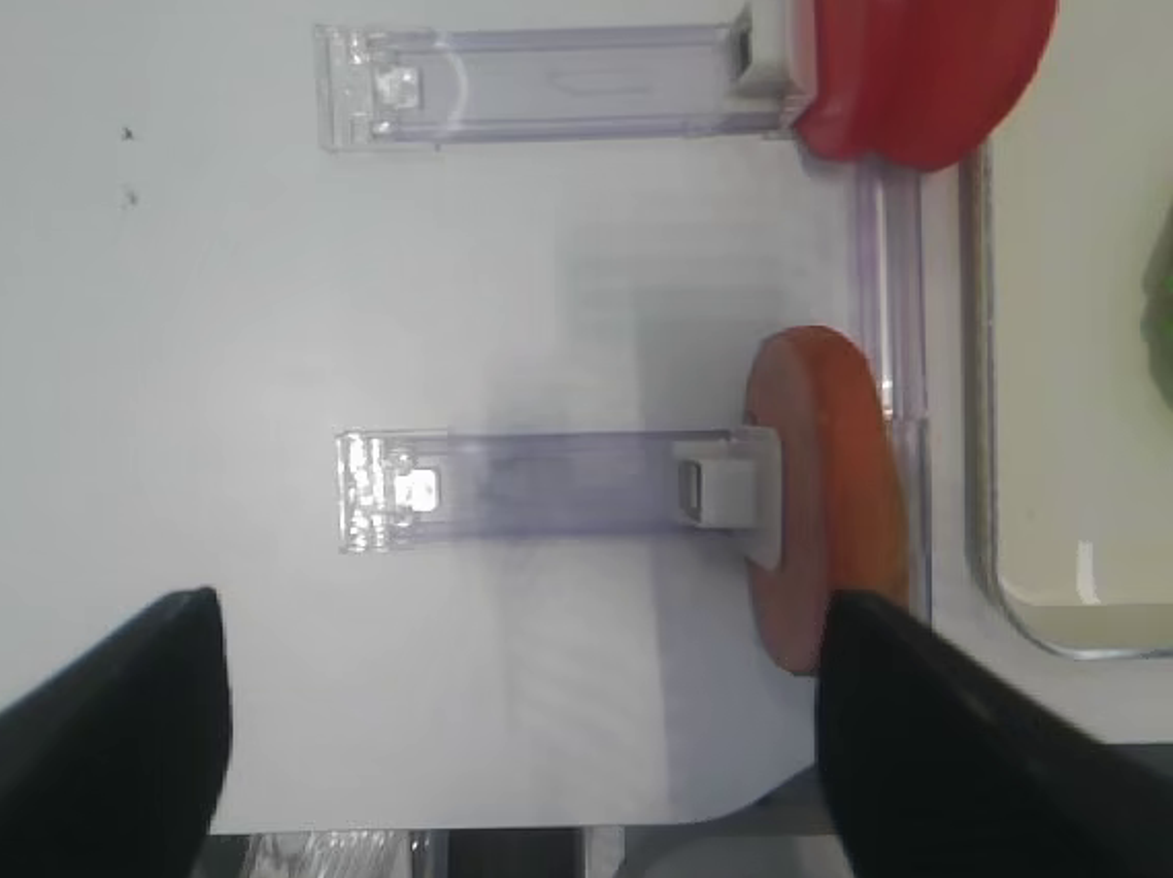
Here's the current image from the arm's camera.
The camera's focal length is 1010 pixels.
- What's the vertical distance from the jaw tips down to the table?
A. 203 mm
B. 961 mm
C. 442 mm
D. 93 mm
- A
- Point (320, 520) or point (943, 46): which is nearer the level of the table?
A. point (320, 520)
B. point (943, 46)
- A
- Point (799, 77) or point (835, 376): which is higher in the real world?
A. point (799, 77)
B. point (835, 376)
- B
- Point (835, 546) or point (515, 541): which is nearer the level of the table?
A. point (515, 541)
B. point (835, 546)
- A
